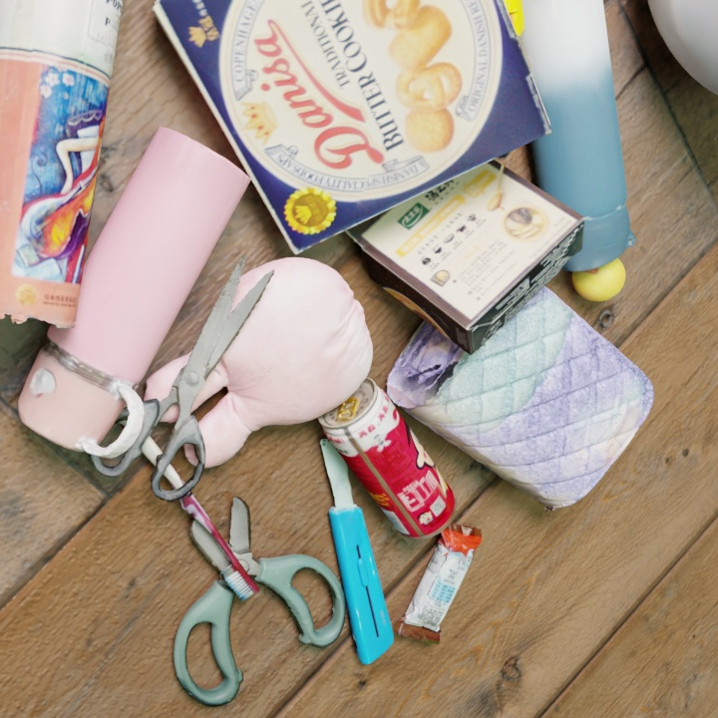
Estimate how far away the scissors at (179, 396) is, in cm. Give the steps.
Edge pixels: (272, 271), (115, 476)
True size across the view ≈ 16.6 cm
Size in pixels = √((272 − 115)² + (476 − 271)²) = 258 px
Focal length ≈ 920 px
Depth = focal length × true size ÷ size in pixels = 920 × 16.6 ÷ 258 = 59.2 cm
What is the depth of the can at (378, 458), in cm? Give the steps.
Edge pixels: (345, 401), (442, 530)
True size across the view ≈ 12.1 cm
Size in pixels = √((442 − 345)² + (530 − 401)²) = 161 px
Depth = focal length × true size ÷ size in pixels = 920 × 12.1 ÷ 161 = 69.1 cm
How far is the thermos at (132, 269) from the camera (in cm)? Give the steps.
Edge pixels: (205, 146), (47, 440)
True size across the view ≈ 20.4 cm
Size in pixels = √((205 − 47)² + (440 − 146)²) = 334 px
Depth = focal length × true size ÷ size in pixels = 920 × 20.4 ÷ 334 = 56.2 cm
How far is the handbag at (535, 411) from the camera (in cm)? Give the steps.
Edge pixels: (420, 324), (614, 462)
True size across the view ≈ 18.5 cm
Size in pixels = √((614 − 420)² + (462 − 324)²) = 238 px
Depth = focal length × true size ÷ size in pixels = 920 × 18.5 ÷ 238 = 71.5 cm
